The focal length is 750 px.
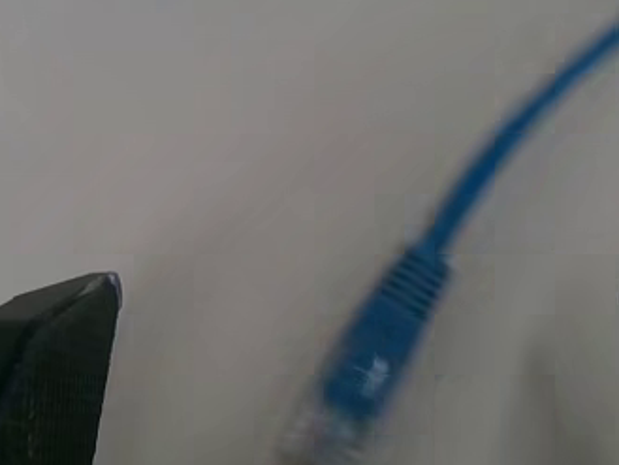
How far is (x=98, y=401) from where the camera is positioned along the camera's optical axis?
3.69 inches

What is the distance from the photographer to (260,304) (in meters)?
0.13

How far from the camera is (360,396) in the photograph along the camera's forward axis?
4.90 inches

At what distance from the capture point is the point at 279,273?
0.14 metres

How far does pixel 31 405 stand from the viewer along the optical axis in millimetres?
72

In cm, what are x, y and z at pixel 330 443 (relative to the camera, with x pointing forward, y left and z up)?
(12.1, -0.3, -3.4)

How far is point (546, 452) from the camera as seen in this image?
12.2cm

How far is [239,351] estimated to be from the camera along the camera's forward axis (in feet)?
0.42

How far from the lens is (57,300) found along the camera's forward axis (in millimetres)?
86

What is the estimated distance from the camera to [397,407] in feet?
0.41
